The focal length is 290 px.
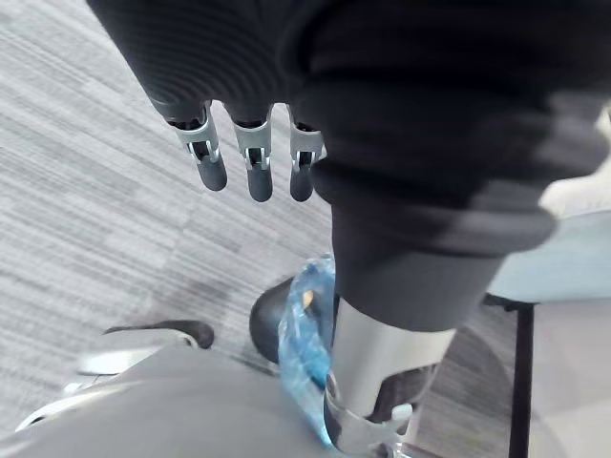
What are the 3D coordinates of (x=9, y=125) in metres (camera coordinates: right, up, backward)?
(-0.510, 0.189, -0.480)

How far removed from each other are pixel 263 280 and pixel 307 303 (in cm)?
26.2

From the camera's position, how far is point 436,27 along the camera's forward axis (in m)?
0.04

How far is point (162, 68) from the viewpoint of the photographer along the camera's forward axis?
0.221 ft

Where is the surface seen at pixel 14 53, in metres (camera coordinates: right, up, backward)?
(-0.530, 0.327, -0.502)

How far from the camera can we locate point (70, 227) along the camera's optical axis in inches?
19.39

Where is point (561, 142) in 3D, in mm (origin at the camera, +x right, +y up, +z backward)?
(40, 15, -46)

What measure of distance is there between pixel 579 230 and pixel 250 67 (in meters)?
0.59

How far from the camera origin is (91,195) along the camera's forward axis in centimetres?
51.4

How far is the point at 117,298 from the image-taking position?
503 millimetres

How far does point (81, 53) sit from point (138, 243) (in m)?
0.38

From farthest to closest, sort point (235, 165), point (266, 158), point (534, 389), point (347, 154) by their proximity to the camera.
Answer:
point (534, 389) → point (235, 165) → point (266, 158) → point (347, 154)

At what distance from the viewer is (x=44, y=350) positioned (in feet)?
1.47

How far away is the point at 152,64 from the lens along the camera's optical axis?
6.7 cm

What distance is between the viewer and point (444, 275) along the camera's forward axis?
0.229ft

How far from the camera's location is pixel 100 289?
495 mm

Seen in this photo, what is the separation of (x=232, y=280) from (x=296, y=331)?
275mm

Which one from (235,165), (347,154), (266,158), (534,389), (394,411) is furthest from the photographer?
(534,389)

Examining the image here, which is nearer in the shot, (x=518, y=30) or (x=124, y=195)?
(x=518, y=30)

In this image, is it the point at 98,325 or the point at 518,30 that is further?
the point at 98,325

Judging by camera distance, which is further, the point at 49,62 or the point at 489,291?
the point at 489,291

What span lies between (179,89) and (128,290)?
540mm

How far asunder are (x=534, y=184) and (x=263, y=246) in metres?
0.61
